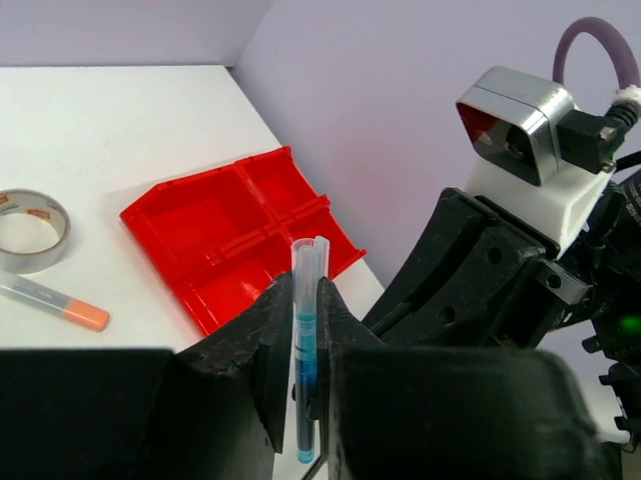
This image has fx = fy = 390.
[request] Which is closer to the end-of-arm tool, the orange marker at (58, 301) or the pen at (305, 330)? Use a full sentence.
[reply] For the orange marker at (58, 301) versus the pen at (305, 330), the item nearer the tool tip is the pen.
